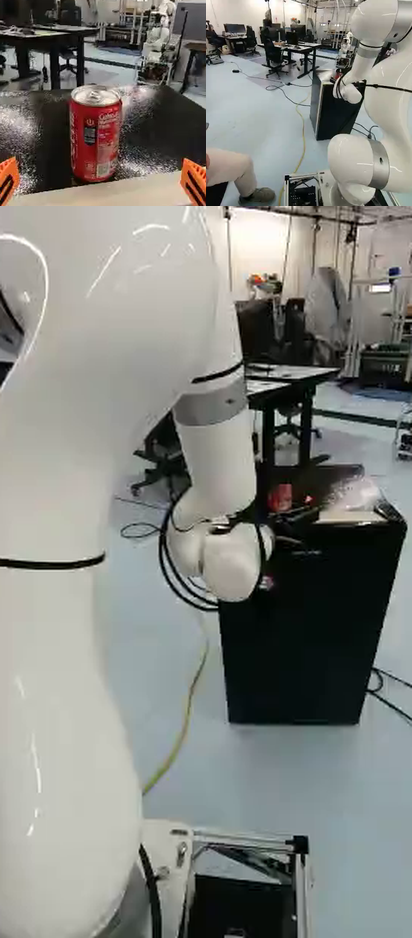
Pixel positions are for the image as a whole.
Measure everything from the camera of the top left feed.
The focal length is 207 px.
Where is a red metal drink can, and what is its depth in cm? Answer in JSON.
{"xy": [96, 134], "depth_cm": 22.4}
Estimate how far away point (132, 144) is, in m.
0.33
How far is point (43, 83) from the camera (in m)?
3.09
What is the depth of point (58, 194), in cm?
23.3
